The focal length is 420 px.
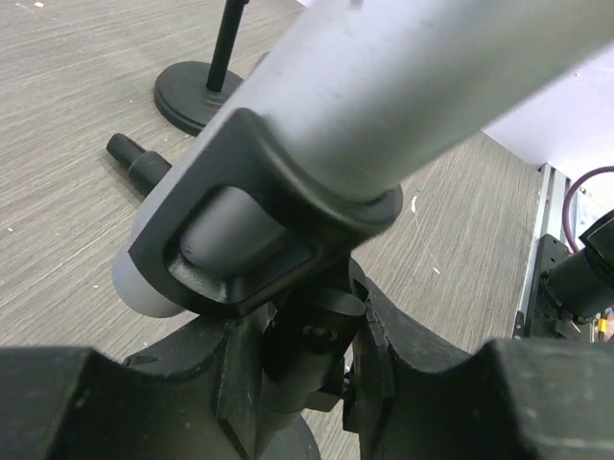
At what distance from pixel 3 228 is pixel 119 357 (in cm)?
12.1

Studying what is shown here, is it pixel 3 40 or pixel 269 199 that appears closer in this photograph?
pixel 269 199

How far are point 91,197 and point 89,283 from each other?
75 mm

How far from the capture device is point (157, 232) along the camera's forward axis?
82 millimetres

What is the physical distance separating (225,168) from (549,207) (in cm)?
64.3

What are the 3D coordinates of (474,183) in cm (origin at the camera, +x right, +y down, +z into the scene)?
(22.6, -6.3, 55.5)

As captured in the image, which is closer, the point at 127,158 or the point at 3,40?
the point at 127,158

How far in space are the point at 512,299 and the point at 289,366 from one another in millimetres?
400

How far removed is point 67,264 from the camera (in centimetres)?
28.2

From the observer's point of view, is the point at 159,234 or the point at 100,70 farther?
the point at 100,70

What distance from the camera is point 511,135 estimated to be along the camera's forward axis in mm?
685

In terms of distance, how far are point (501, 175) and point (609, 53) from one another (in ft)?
0.72

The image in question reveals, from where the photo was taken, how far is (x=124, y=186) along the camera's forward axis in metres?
0.34

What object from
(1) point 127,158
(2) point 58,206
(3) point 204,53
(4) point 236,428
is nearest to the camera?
(4) point 236,428

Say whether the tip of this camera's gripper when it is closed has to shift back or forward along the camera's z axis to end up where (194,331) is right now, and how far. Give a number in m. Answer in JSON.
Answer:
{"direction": "back", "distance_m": 0.058}

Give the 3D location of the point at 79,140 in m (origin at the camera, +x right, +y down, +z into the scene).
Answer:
(-0.191, -0.075, 0.350)

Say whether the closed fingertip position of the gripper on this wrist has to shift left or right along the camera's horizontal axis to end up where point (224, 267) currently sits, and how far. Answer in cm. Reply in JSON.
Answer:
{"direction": "left", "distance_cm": 1.7}

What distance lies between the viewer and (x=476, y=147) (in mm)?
625

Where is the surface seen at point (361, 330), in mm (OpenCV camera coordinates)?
(15, 27, 112)

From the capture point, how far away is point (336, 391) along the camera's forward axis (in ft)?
0.38

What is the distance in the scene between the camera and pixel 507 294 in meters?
0.44

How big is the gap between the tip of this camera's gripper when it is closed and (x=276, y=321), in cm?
4.2

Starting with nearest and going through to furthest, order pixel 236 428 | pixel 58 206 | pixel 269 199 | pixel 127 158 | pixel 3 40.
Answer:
pixel 269 199, pixel 236 428, pixel 58 206, pixel 127 158, pixel 3 40

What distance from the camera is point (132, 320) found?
0.904 ft

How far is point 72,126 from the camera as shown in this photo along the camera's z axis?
356 mm

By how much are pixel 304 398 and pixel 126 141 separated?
29.1 centimetres

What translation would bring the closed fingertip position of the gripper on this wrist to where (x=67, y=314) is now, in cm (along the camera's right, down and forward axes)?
(-15.1, 3.5, 11.3)
